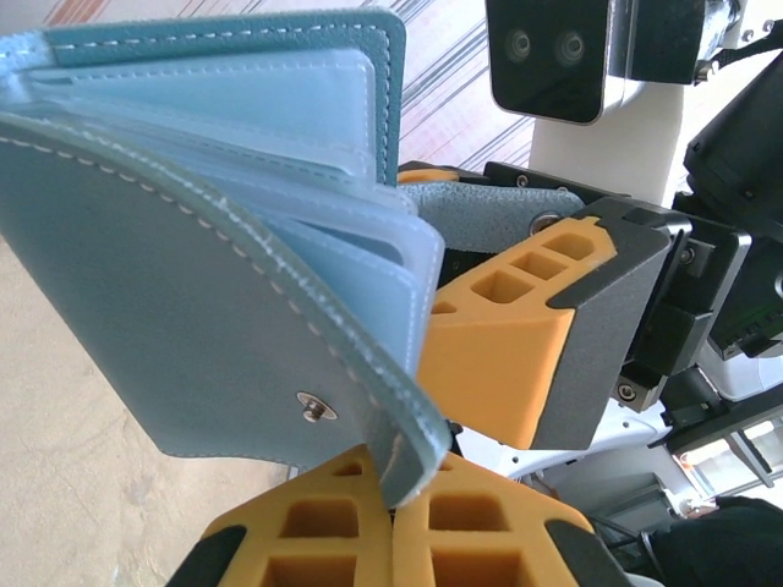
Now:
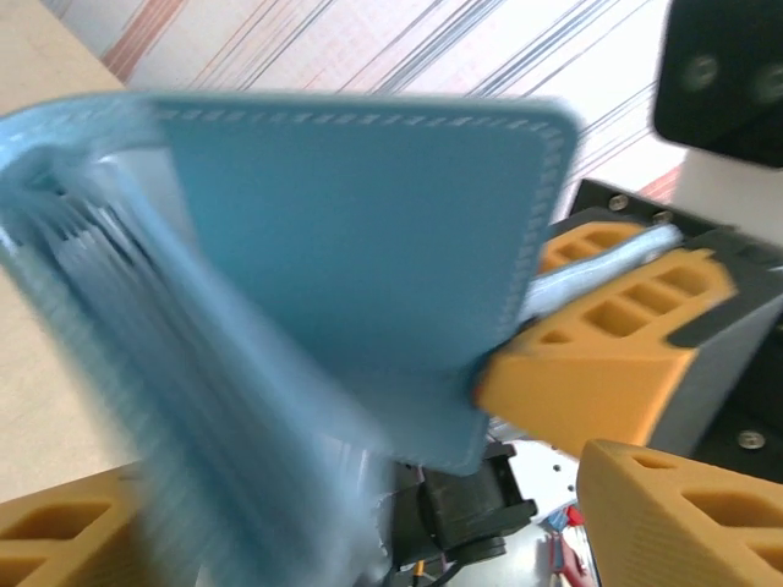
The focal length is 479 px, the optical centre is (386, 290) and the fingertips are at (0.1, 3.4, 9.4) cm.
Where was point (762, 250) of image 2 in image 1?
[647, 211]
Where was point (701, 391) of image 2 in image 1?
[596, 352]
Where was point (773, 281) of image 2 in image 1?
[655, 240]
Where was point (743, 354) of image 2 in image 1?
[634, 311]
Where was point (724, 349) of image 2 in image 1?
[608, 307]
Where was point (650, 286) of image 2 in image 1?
[539, 254]
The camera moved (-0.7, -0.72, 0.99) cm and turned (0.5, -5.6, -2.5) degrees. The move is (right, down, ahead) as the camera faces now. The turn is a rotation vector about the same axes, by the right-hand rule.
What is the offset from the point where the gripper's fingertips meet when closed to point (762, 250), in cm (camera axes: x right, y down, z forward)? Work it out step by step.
Match in image 1: (647, 211)
Lens distortion: too large to triangulate
Depth: about 11.9 cm
Right of the camera: about 9.5 cm
Down from the camera: about -1.0 cm
From the fingertips = (right, down, depth) - fingertips = (9.5, -1.0, 11.9) - (0.1, 3.4, 9.4) = (9.4, -4.4, 2.5) cm
Between the fingers? no
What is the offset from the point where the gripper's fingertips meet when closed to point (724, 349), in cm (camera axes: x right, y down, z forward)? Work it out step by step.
Match in image 1: (608, 307)
Lens distortion: small
Corrected for the turn = (608, 307) rotated by (-0.5, 5.6, 2.5) degrees = (667, 323)
Parallax in x = 667 - 724 = -57 px
Pixels from centre = 667 - 386 = 281 px
Depth = (focal length * move right - pixels from centre * move ahead) / parallax = (479 * (-0.7) - 281 * 0.99) / (-57) = (-335.3 - 278.19) / (-57) = -613.49 / (-57) = 10.8 cm
Right of the camera = (x - centre x) * depth / focal length = (724 - 386) * 10.8 / 479 = 7.6 cm
Down from the camera = (y - centre y) * depth / focal length = (349 - 290) * 10.8 / 479 = 1.3 cm
From the fingertips = (right, down, depth) - fingertips = (7.6, 1.3, 10.8) - (0.1, 3.4, 9.4) = (7.5, -2.1, 1.4) cm
Between the fingers? no
